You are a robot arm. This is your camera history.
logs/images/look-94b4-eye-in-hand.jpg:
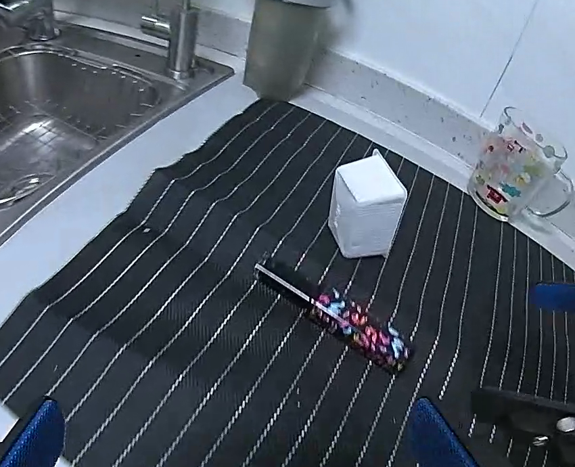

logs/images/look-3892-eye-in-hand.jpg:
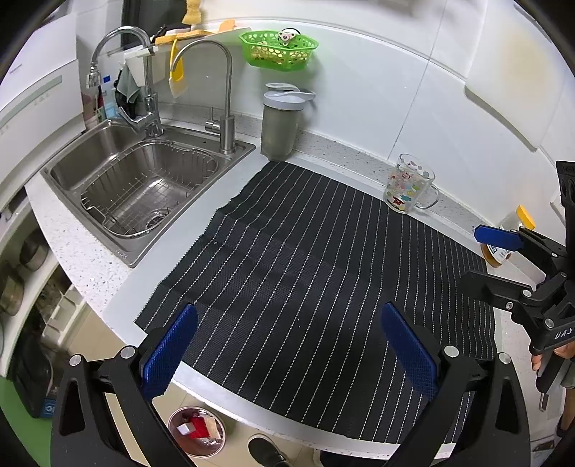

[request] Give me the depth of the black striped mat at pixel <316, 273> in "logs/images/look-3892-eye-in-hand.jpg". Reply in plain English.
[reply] From the lens, the black striped mat at pixel <316, 273> in "logs/images/look-3892-eye-in-hand.jpg" is about 314 mm away.
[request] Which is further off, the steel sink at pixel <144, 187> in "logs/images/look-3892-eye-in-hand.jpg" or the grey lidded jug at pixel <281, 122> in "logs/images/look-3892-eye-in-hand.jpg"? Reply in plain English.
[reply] Between the steel sink at pixel <144, 187> in "logs/images/look-3892-eye-in-hand.jpg" and the grey lidded jug at pixel <281, 122> in "logs/images/look-3892-eye-in-hand.jpg", the greater distance from the camera belongs to the steel sink.
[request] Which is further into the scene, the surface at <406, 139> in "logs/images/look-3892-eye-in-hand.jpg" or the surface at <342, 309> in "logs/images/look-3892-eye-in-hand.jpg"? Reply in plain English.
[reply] In terms of distance to the camera, between the surface at <406, 139> in "logs/images/look-3892-eye-in-hand.jpg" and the surface at <342, 309> in "logs/images/look-3892-eye-in-hand.jpg" the larger belongs to the surface at <406, 139> in "logs/images/look-3892-eye-in-hand.jpg".
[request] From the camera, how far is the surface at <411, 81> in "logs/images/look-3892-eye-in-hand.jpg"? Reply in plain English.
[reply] The distance from the camera to the surface at <411, 81> in "logs/images/look-3892-eye-in-hand.jpg" is 302 mm.
